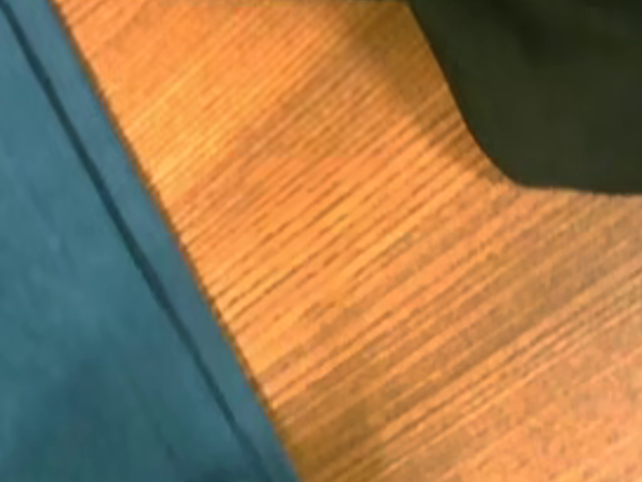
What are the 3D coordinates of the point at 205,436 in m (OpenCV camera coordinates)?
(-0.032, 0.054, 0.208)

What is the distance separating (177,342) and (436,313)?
0.071 metres

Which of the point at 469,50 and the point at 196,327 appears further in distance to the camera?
the point at 196,327

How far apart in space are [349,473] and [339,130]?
92 millimetres

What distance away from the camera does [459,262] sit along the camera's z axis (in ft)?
0.671

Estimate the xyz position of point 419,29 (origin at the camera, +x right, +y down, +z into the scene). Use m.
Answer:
(0.023, -0.050, 0.189)

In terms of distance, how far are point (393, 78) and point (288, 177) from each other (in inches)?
1.51

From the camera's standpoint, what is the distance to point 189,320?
0.210m

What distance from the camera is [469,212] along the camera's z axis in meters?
0.205

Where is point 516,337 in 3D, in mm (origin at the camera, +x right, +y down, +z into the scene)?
(49, 25, 202)

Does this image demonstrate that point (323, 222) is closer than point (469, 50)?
No

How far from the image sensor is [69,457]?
21.2 centimetres

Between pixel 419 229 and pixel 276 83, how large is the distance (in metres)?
0.056

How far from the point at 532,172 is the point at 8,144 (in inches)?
5.76

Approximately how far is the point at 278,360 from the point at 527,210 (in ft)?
0.249

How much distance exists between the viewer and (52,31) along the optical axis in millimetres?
220

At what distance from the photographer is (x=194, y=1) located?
0.217m

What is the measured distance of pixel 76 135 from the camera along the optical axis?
0.713 feet

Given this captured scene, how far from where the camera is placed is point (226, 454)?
0.207 meters

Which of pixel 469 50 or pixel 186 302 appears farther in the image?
pixel 186 302

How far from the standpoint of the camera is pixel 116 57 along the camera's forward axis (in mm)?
218
